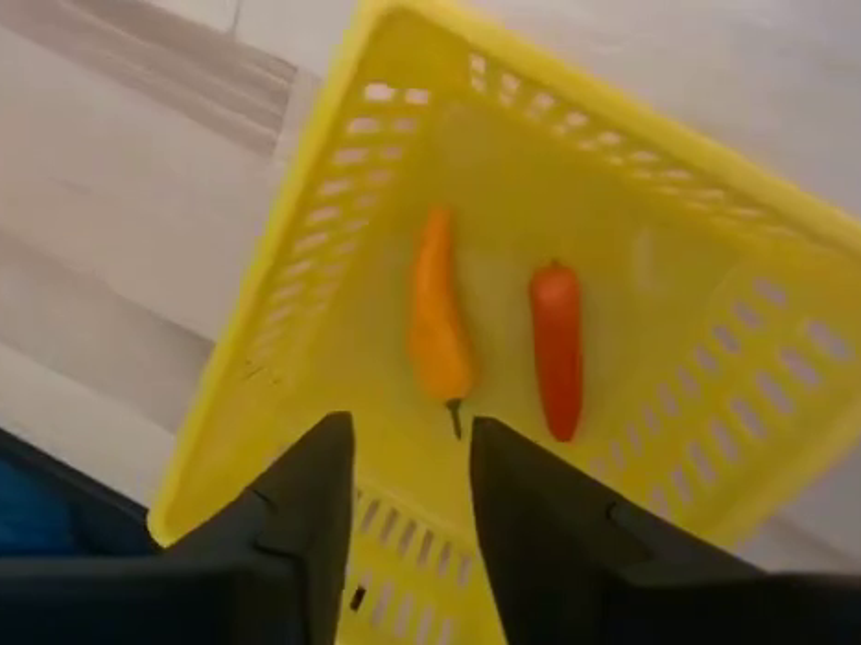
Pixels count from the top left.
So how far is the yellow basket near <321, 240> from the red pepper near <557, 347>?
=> About 0.068 m.
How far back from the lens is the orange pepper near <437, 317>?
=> It's about 0.166 m away.
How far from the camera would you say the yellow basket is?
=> Roughly 0.141 m from the viewpoint.
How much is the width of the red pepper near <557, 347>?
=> That'd be about 0.012 m.
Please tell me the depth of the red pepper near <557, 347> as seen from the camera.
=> The camera is 0.157 m from the red pepper near <557, 347>.
